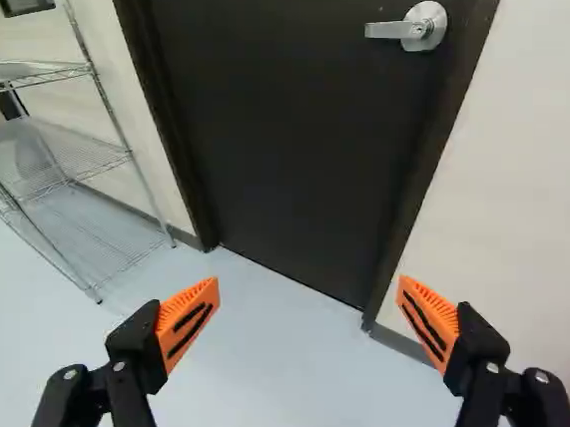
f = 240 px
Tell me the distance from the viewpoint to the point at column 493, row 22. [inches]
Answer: The depth is 13.7 inches.
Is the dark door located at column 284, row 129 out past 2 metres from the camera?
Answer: Nope.
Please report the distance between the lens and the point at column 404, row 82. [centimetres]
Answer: Roughly 50.8 centimetres from the viewpoint.
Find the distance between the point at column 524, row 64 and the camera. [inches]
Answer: It's about 13.7 inches away.
